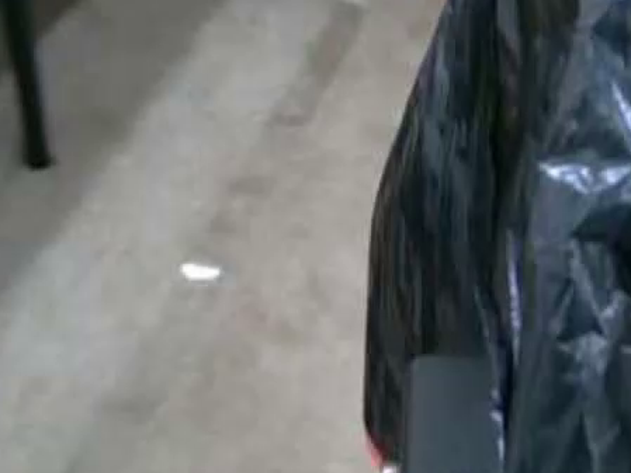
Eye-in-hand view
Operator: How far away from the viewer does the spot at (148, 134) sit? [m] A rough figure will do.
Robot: I'd say 0.86 meters.
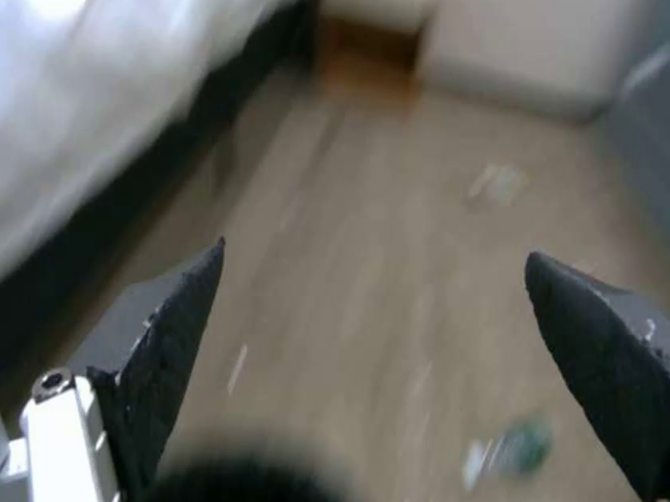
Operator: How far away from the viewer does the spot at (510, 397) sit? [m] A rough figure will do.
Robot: I'd say 0.73 meters.
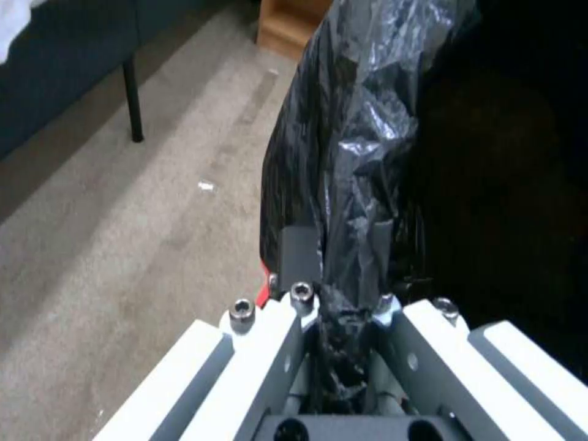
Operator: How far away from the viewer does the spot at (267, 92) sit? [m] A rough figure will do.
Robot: I'd say 1.00 meters.
